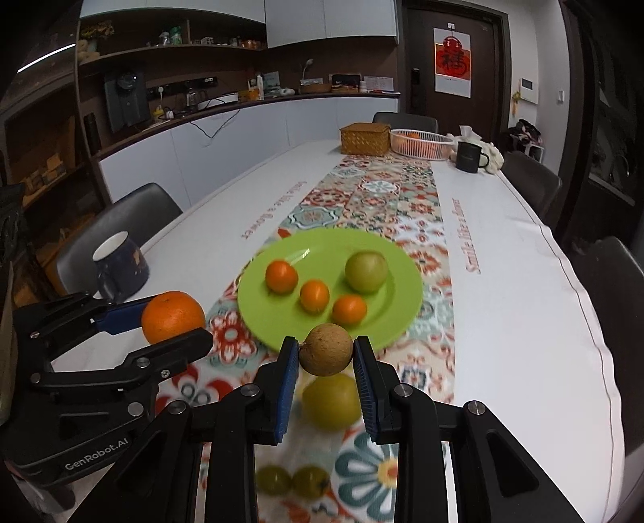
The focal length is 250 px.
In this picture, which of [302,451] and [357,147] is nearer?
[302,451]

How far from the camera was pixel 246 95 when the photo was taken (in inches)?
54.97

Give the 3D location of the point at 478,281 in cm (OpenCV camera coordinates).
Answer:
(21.6, 0.6, 30.3)

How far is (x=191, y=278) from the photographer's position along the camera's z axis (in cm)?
34.4

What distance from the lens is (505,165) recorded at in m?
0.694

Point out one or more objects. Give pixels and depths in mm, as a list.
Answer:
- yellow-green fruit (331, 400): 162 mm
- small brown round fruit (326, 349): 111 mm
- plate (395, 306): 263 mm

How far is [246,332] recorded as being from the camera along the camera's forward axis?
0.266 metres

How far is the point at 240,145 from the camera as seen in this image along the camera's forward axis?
1.317 metres

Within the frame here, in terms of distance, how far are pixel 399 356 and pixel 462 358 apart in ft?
0.228

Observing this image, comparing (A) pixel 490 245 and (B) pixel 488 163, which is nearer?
(A) pixel 490 245

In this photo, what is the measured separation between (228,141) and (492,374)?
153.3cm

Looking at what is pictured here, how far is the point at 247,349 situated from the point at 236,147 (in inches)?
56.10

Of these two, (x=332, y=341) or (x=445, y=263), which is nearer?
(x=332, y=341)

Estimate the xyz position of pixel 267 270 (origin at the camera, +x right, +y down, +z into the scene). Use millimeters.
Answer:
(-68, -8, 285)

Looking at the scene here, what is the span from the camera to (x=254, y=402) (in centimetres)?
6.9

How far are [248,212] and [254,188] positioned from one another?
0.151 m

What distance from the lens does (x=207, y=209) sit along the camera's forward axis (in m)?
0.537

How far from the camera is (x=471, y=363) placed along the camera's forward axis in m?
0.214
